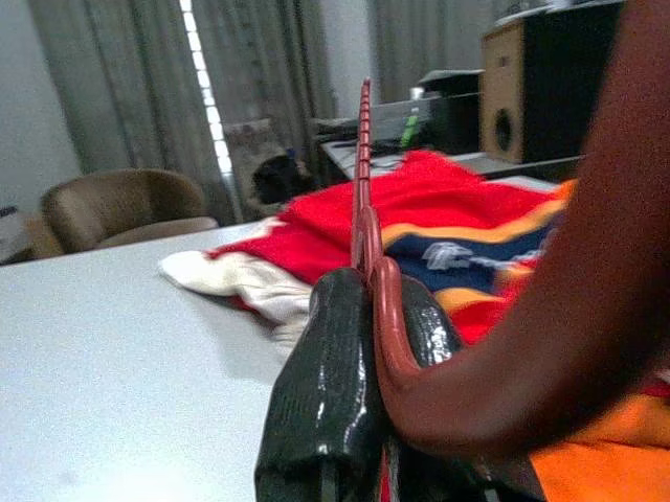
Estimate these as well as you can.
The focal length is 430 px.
Q: In this photo, does pixel (613, 378) lie less than 0.76 inches from the point the shot was taken from?
A: No.
Q: Camera distance of pixel (195, 485)? Spell it out.
A: Ten inches.
Q: Determine whether pixel (442, 293) or pixel (371, 387) is closer to the camera.
A: Pixel (371, 387).
Q: What's the distance from my viewpoint to pixel (130, 481)? Spell it out.
A: Eleven inches.
Q: distance camera pixel (265, 352)
Spell it out.
A: Sixteen inches.
